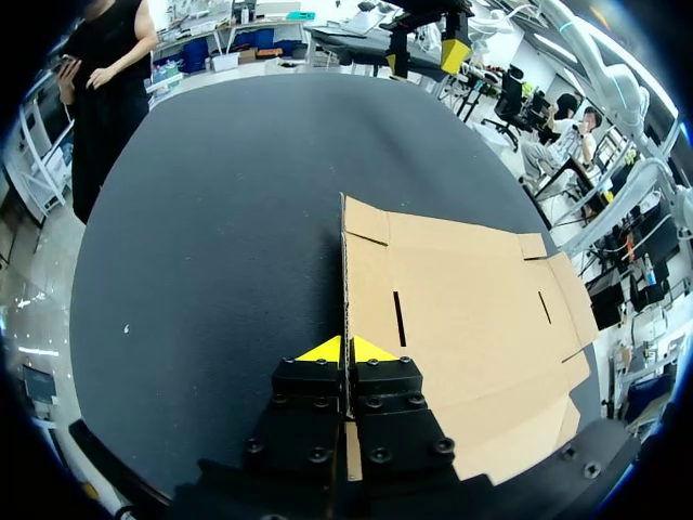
depth at pixel (493,126): 2.471m.
est. distance pixel (278,66) to pixel (493,126): 2.932m.
pixel (461,142) z-depth: 0.337m.
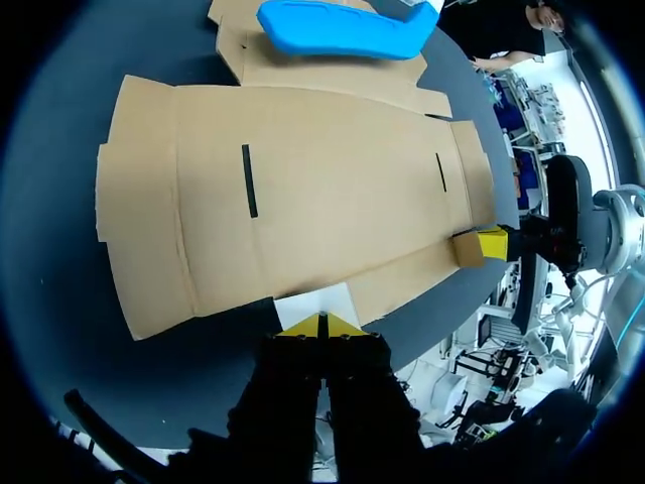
depth at pixel (376,328): 0.154m.
est. distance pixel (328,265) to pixel (197,326): 0.088m.
pixel (197,326) z-depth: 0.096m.
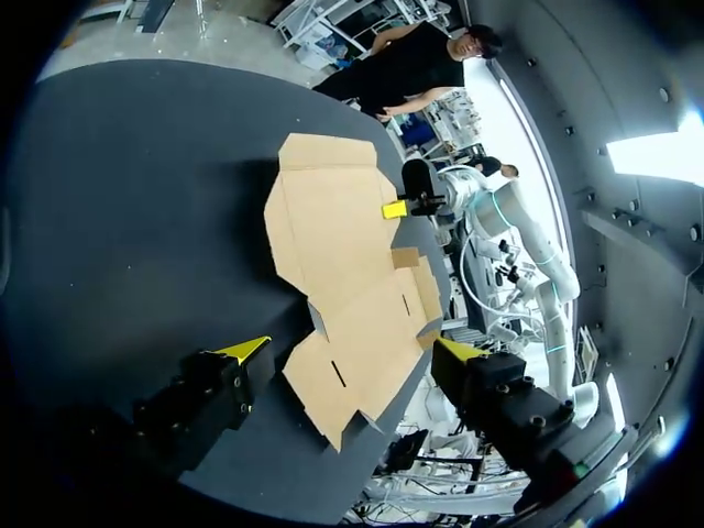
depth at pixel (444,431): 2.225m.
est. distance pixel (399,309) to pixel (172,347): 0.359m.
pixel (427,387) z-depth: 2.104m.
